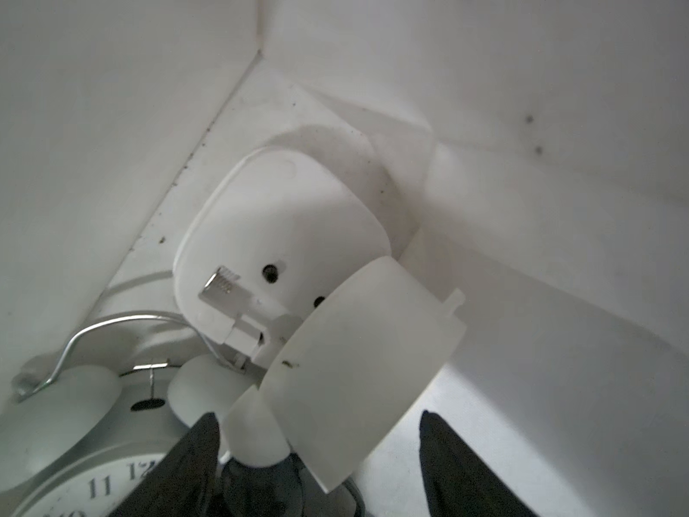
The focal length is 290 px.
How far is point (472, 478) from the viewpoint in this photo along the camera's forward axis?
68 millimetres

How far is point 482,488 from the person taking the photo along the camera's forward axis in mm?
65

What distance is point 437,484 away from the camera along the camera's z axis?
0.09m

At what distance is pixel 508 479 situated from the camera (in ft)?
0.56

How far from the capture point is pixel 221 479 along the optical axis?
140 millimetres

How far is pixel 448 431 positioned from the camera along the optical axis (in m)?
0.08

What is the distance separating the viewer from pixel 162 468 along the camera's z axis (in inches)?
2.69

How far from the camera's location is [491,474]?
70 millimetres
